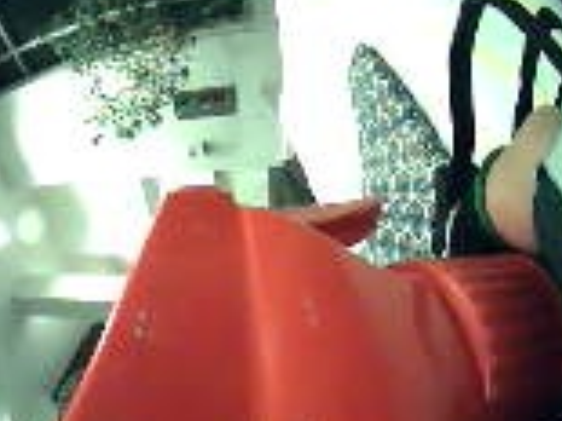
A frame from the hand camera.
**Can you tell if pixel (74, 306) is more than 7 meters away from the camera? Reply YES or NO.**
NO

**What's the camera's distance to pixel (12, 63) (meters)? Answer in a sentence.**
Pixel (12, 63) has a depth from the camera of 2.712 meters.

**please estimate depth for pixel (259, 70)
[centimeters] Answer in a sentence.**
The camera is separated from pixel (259, 70) by 356.5 centimeters.

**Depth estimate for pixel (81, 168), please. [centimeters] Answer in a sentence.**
Measured from the camera, pixel (81, 168) is 331.7 centimeters away.

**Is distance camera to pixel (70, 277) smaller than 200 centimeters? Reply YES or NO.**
NO

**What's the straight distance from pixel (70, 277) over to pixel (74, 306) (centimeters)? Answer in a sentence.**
The distance separating pixel (70, 277) and pixel (74, 306) is roughly 51.0 centimeters.

